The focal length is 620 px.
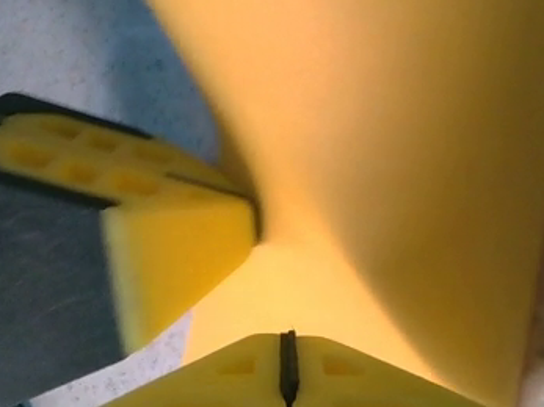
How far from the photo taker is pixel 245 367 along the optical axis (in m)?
0.082

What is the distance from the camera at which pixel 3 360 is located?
135 mm

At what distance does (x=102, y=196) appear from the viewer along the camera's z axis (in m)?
0.125

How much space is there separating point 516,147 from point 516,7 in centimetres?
1.9

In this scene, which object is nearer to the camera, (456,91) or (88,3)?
(456,91)

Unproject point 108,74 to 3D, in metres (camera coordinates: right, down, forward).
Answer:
(-0.057, -0.045, 0.211)

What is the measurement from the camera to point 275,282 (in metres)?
0.148

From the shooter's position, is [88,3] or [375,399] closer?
[375,399]

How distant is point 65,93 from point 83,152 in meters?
0.126

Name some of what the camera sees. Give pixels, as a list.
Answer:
- sheet (406, 72)

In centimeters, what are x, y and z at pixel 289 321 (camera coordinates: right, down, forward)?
(0.4, 2.7, 14.8)

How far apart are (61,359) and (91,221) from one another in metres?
0.034

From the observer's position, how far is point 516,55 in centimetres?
7.7

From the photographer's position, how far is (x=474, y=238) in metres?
0.091

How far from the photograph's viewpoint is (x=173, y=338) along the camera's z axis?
21.1 centimetres

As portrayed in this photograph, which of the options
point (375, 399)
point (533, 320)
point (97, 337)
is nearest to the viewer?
point (375, 399)

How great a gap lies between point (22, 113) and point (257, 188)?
0.062m

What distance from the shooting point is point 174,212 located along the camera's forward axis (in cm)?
12.9
